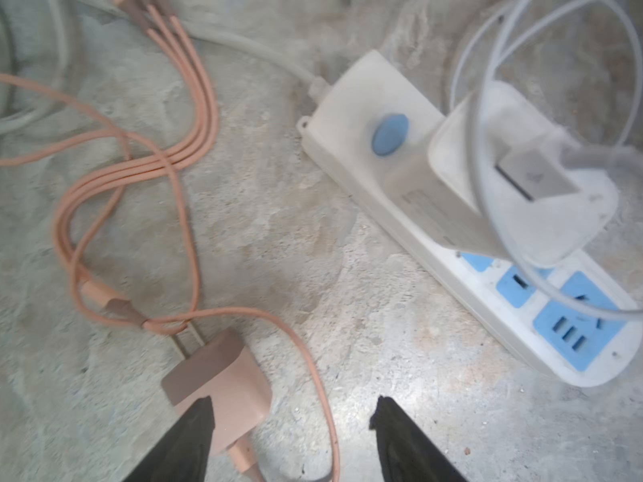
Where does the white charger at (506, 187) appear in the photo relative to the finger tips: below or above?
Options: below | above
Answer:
above
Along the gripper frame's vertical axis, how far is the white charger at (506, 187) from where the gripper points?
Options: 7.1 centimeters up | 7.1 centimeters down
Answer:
7.1 centimeters up
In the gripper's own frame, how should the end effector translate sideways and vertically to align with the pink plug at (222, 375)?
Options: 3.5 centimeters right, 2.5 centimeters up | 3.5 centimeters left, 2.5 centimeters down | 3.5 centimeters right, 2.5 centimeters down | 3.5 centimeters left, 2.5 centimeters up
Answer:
3.5 centimeters left, 2.5 centimeters down
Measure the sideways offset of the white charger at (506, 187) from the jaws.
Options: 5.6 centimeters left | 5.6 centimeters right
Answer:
5.6 centimeters right
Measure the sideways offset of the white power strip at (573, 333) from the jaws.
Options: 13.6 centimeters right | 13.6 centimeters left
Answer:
13.6 centimeters right
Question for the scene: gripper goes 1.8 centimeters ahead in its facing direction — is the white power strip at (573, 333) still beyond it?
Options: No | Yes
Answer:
Yes
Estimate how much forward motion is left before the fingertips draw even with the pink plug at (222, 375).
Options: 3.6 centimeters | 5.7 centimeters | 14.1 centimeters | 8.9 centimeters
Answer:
3.6 centimeters
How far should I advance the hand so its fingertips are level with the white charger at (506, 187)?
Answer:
0.8 centimeters
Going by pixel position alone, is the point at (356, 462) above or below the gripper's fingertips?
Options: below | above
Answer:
below
